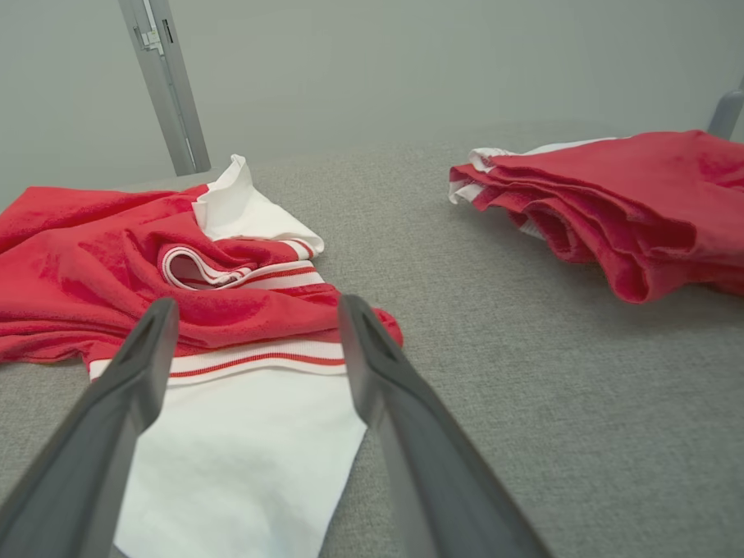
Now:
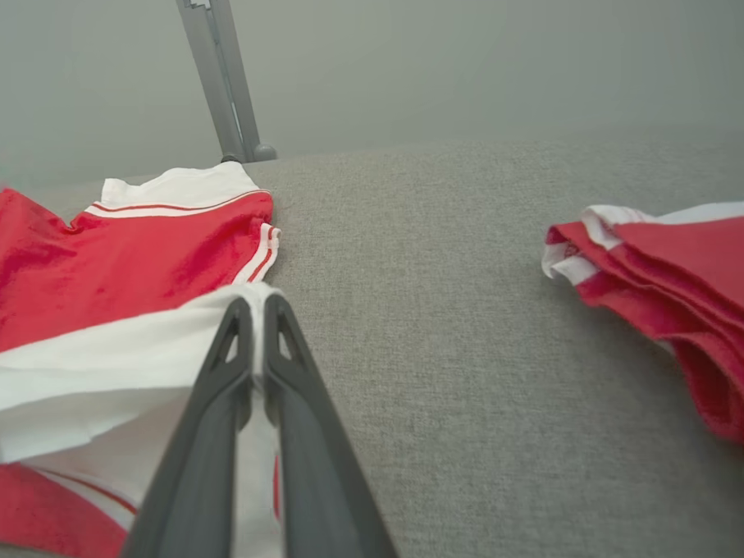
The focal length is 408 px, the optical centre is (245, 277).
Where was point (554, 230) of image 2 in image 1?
[453, 170]
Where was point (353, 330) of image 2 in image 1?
[325, 253]
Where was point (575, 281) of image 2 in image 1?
[471, 199]
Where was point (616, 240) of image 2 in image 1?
[491, 166]
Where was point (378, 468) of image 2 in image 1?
hidden
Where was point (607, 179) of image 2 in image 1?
hidden
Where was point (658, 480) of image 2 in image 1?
[540, 301]
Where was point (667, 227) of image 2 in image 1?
[523, 156]
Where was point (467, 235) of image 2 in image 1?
[396, 191]
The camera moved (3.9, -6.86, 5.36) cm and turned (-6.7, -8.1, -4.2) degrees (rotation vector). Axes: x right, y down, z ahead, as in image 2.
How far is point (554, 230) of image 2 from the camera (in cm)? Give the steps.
In image 1: (453, 170)
Lens distortion: small
Without the rotation = (453, 170) rotated by (6.7, 8.1, 4.2) degrees = (553, 125)
Shift in y = 125 - 230 = -105 px
Pixels from centre = 125 - 277 = -152 px
Depth = (focal length * move down - pixels from centre * move ahead) / shift = (408 * (-6.86) - (-152) * 5.36) / (-105) = (-2798.88 - (-814.72)) / (-105) = -1984.16 / (-105) = 18.9 cm
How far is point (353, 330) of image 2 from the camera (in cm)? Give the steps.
In image 1: (325, 253)
Lens distortion: small
Without the rotation = (325, 253) rotated by (6.7, 8.1, 4.2) degrees = (392, 211)
Shift in y = 211 - 330 = -119 px
Pixels from centre = 211 - 277 = -66 px
Depth = (focal length * move down - pixels from centre * move ahead) / shift = (408 * (-6.86) - (-66) * 5.36) / (-119) = (-2798.88 - (-353.76)) / (-119) = -2445.12 / (-119) = 20.5 cm
